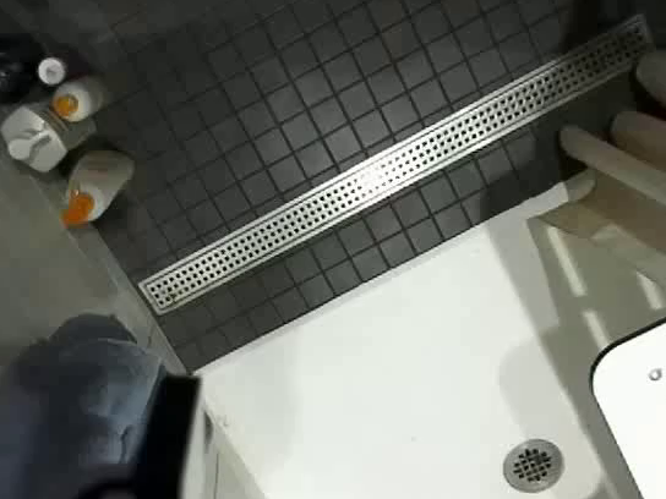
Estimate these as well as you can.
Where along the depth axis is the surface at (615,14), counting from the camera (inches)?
55.9
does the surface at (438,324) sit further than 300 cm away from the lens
No.
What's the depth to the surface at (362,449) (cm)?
163.0
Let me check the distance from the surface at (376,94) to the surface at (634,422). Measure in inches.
24.9
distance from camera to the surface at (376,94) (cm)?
142.9
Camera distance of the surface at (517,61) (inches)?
56.3
